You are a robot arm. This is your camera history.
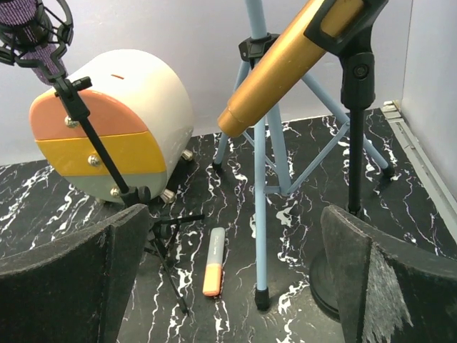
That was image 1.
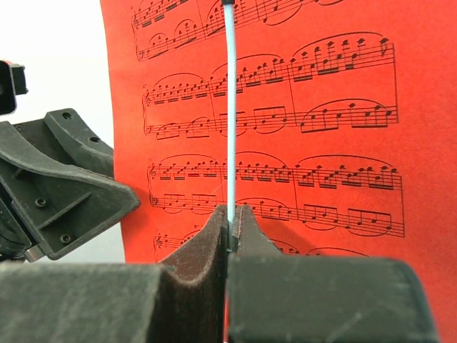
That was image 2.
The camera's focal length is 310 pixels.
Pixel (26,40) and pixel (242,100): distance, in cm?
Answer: Between pixel (26,40) and pixel (242,100), the distance is 60.2 cm.
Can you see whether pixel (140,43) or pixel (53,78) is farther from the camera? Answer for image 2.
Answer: Measured from the camera, the farther of pixel (140,43) and pixel (53,78) is pixel (53,78).
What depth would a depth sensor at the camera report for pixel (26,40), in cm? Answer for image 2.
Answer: From the look of it, pixel (26,40) is 58.2 cm from the camera.
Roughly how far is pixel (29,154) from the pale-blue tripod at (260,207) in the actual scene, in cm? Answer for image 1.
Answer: As the crow flies, pixel (29,154) to the pale-blue tripod at (260,207) is 77.6 cm.
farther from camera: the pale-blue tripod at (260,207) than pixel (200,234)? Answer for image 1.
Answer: no
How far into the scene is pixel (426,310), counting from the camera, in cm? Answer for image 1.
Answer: Along the camera's viewing axis, pixel (426,310) is 5.9 cm out.
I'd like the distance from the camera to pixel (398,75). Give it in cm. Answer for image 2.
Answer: From the lens, pixel (398,75) is about 10.6 cm away.
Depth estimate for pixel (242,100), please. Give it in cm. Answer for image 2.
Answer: The estimated depth of pixel (242,100) from the camera is 15.1 cm.
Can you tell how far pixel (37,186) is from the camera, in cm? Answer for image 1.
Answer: In camera coordinates, pixel (37,186) has a depth of 76.7 cm.
